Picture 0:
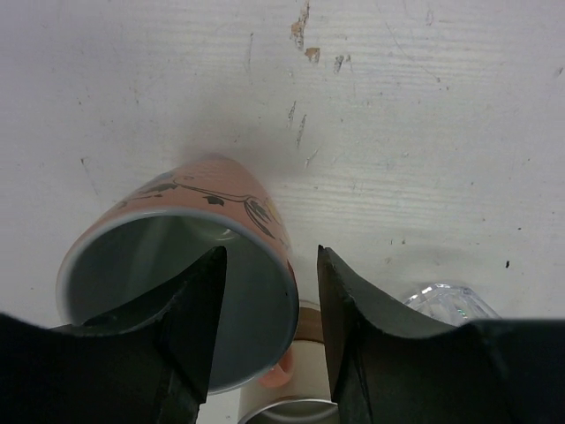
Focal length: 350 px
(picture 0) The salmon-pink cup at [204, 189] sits 12.8 cm from the camera.
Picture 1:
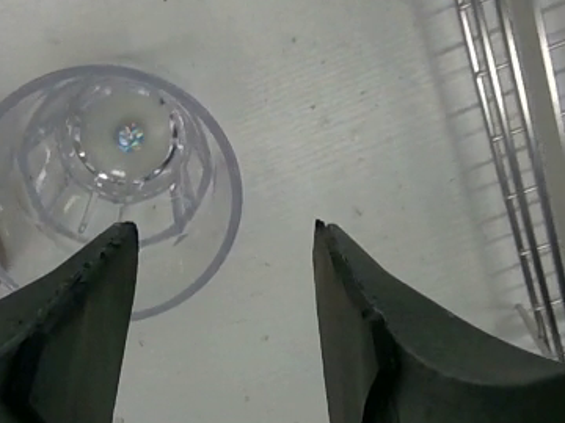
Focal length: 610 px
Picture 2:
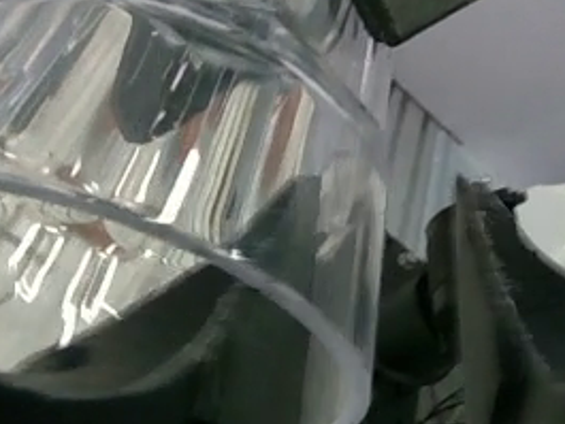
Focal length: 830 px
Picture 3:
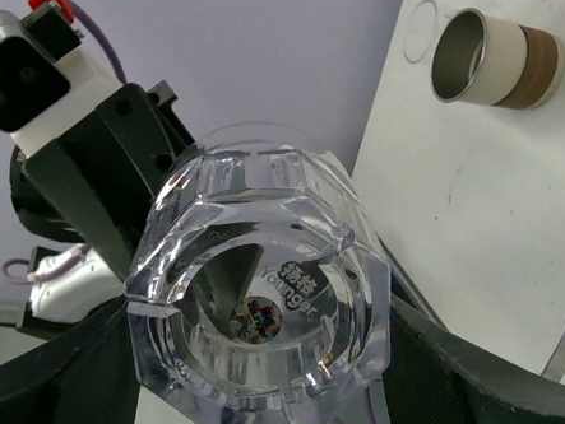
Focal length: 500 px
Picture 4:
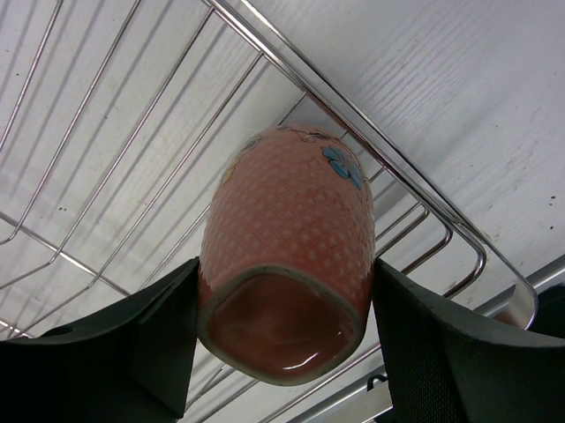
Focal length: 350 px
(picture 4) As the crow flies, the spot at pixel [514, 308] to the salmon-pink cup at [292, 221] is 23.7 cm.
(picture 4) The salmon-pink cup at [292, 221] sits 11.3 cm from the camera.
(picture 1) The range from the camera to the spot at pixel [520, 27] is 16.7 cm.
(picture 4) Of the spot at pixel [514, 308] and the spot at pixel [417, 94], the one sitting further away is the spot at pixel [514, 308].
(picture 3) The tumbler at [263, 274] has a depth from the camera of 11.6 cm.
